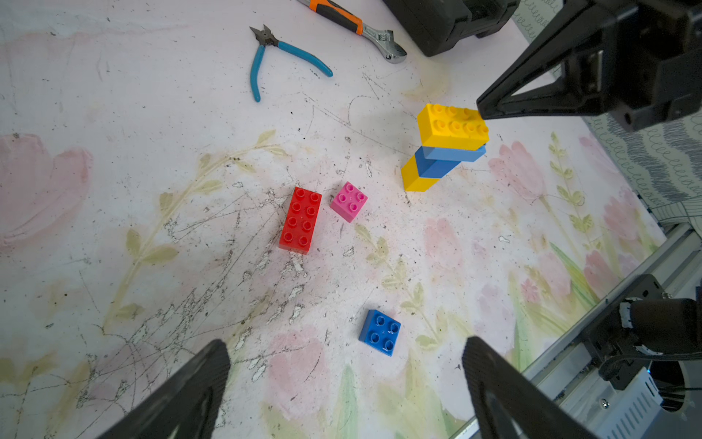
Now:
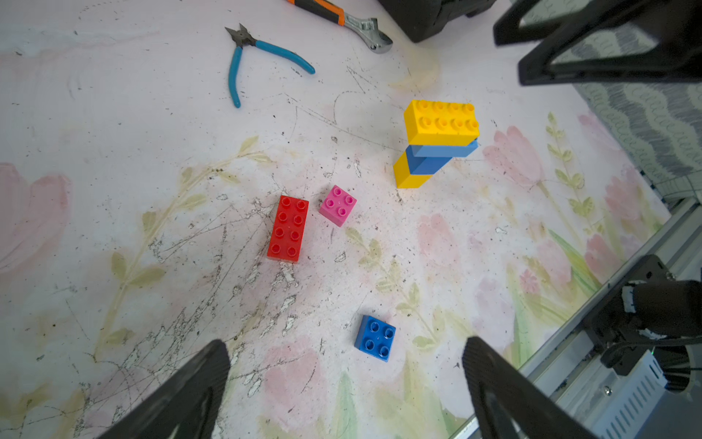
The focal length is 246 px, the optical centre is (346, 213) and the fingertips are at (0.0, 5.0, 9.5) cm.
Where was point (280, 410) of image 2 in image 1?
[283, 397]
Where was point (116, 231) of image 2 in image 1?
[133, 208]
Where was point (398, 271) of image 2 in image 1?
[404, 270]
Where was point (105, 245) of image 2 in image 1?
[122, 221]
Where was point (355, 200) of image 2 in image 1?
[366, 198]
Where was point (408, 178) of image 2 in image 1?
[417, 181]
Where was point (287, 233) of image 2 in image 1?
[300, 223]
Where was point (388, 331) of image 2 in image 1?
[393, 325]
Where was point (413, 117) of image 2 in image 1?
[427, 120]
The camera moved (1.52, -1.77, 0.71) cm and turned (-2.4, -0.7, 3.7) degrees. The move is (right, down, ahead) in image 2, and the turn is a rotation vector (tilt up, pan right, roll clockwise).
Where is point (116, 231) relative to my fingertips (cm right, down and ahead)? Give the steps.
Match in image 1: (133, 208)
Lens distortion: small
Without the rotation = (133, 208) rotated by (2.4, 0.7, -3.7) degrees = (138, 211)
Shift in x = 138 - 116 = 22 px
Pixels from centre = 138 - 346 = -208 px
Depth = (focal length · move right - pixels from centre · move ahead) / shift = (246 · 1.52 - (-208) · 0.71) / 22 = (373.92 - (-147.68)) / 22 = 521.6 / 22 = 23.7 cm
Right of the camera = (x - centre x) · depth / focal length = (116 - 346) · 23.7 / 246 = -22.2 cm
Down from the camera = (y - centre y) · depth / focal length = (231 - 213) · 23.7 / 246 = 1.7 cm
From the fingertips = (right, down, depth) - fingertips = (-22.2, 1.7, 23.7) - (0.0, 5.0, 9.5) = (-22.2, -3.3, 14.2) cm
Would closing now pinch that exact spot? no
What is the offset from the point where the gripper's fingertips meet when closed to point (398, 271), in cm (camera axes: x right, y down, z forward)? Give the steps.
Match in image 1: (404, 270)
Lens distortion: small
Without the rotation = (404, 270) rotated by (2.4, 0.7, -3.7) degrees = (410, 255)
Shift in y = 255 - 271 = -16 px
Pixels from centre = 255 - 213 = 42 px
Depth = (focal length · move down - pixels from centre · move ahead) / shift = (246 · (-1.77) - 42 · 0.71) / (-16) = (-435.42 - 29.82) / (-16) = -465.24 / (-16) = 29.1 cm
Right of the camera ≈ 6.2 cm
Down from the camera ≈ 6.4 cm
From the fingertips = (right, down, depth) - fingertips = (6.2, 6.4, 29.1) - (0.0, 5.0, 9.5) = (6.2, 1.4, 19.6) cm
Would closing now pinch that exact spot? no
